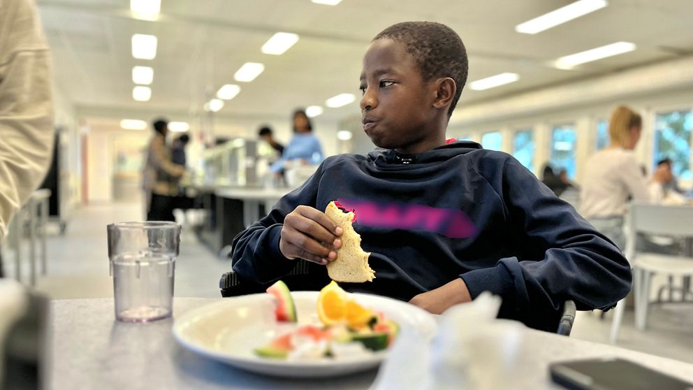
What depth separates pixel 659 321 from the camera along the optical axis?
3.31 metres

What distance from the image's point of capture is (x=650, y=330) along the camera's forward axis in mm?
3105

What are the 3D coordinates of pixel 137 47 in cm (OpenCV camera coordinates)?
(-319, -225, 779)

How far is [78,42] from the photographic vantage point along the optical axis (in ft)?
24.8

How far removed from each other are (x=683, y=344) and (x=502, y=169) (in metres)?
2.53

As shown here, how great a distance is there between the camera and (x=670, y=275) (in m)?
3.58

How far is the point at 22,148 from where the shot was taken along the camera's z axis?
0.88m

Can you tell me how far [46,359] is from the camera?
0.32 metres

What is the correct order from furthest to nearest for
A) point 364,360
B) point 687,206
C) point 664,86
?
1. point 664,86
2. point 687,206
3. point 364,360

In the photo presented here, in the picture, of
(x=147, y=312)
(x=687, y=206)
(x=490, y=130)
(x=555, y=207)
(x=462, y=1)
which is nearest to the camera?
(x=147, y=312)

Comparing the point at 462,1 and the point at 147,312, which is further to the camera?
the point at 462,1

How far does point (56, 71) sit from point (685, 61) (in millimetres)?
10775

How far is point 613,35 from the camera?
6.55 metres

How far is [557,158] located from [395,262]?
11.1m

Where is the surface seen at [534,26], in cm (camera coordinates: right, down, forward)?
(232, -208, 630)

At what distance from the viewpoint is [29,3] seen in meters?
0.91

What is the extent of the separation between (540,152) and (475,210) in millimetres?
11023

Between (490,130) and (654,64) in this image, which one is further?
(490,130)

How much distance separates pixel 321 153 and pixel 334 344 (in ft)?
16.7

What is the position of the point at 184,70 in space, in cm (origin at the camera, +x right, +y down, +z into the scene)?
(-302, -231, 948)

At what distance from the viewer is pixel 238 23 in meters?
6.47

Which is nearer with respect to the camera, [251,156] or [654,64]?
[251,156]

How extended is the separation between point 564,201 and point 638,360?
18.7 inches
